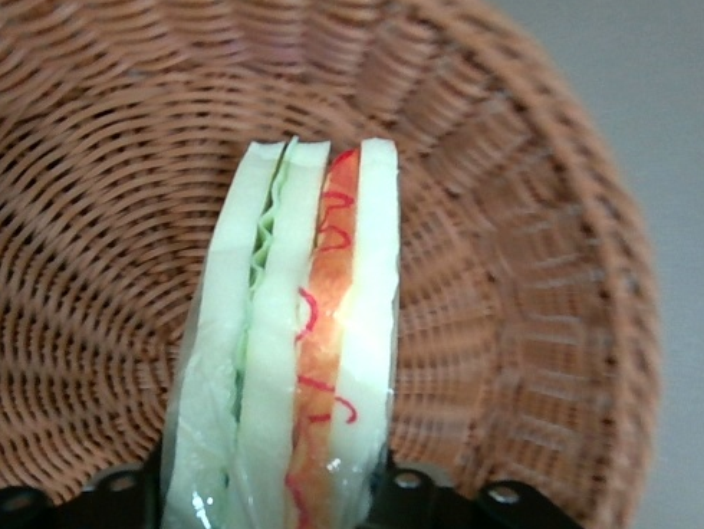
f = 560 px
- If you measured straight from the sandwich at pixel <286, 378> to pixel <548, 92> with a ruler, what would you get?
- 10.9 cm.
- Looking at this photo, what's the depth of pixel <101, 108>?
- 18.4 cm.
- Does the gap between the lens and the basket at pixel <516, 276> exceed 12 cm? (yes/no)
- Yes.
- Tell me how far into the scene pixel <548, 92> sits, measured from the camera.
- 16.1 cm.
